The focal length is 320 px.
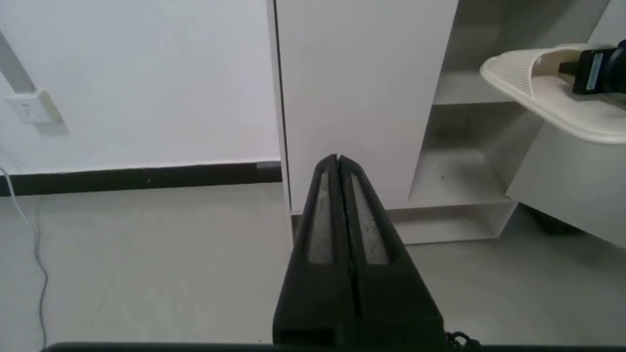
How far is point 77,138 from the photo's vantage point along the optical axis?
2.763ft

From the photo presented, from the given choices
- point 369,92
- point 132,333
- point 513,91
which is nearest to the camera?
point 513,91

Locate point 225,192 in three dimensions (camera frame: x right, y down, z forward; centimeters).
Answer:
(-24.7, 3.8, 94.4)

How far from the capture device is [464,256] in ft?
2.671

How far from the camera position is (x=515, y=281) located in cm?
76.4

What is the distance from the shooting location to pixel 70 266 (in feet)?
2.547

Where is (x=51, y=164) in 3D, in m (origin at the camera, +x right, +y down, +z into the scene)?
(-0.719, -0.040, 0.885)

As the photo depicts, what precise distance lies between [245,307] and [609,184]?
0.766 m

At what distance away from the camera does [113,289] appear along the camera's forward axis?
0.735 metres

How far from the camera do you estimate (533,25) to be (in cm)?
63.4

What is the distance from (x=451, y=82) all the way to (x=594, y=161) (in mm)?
299

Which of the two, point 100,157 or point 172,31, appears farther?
point 100,157

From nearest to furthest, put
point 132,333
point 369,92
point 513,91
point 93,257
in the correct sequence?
point 513,91 < point 369,92 < point 132,333 < point 93,257

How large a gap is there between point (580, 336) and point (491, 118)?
0.517 metres

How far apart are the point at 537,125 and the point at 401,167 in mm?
287

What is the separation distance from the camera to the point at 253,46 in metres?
0.738

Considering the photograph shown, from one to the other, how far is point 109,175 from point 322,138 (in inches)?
26.79

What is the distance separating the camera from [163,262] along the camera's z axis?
2.580ft

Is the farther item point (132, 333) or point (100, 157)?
point (100, 157)

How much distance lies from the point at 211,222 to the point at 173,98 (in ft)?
1.108

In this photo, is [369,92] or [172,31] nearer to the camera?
[369,92]

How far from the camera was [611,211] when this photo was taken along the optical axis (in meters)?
0.599

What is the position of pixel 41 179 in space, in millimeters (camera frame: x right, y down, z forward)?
(-757, 1, 898)
